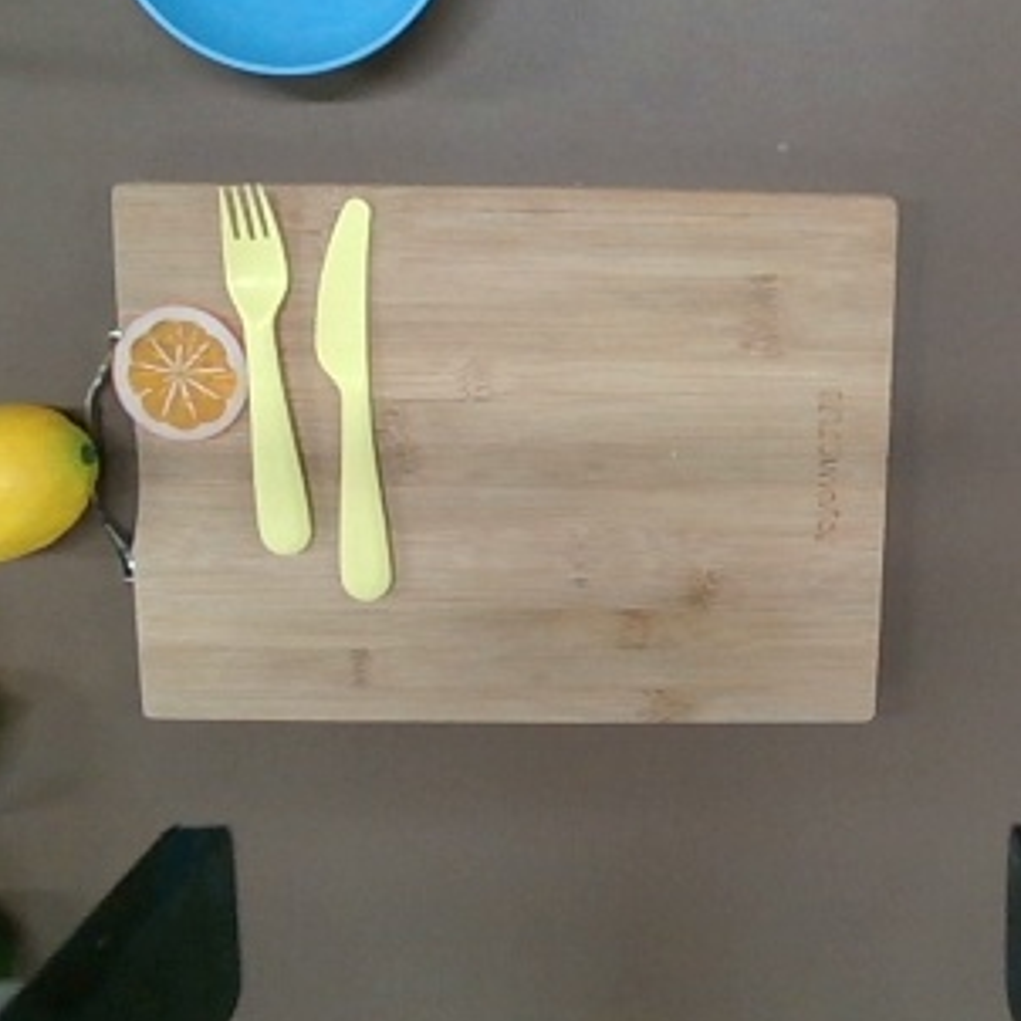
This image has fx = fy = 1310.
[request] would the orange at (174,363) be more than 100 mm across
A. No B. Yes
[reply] A.
